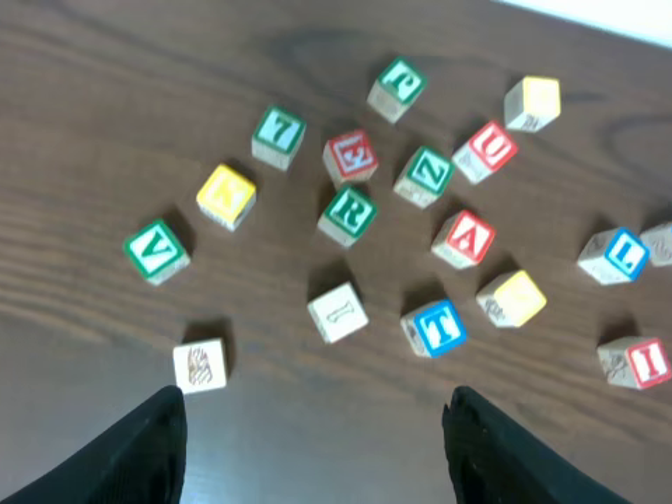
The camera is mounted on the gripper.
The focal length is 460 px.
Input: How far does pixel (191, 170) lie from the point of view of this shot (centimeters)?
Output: Looks like 33.5 cm.
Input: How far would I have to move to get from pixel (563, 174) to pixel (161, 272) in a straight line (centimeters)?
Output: Straight line: 32.9 cm.
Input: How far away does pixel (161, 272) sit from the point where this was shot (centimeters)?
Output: The camera is 29.6 cm from pixel (161, 272).
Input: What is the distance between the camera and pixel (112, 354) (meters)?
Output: Roughly 0.303 m.
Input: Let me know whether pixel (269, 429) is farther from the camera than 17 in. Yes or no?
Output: No.
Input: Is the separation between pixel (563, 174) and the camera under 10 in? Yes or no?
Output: No.
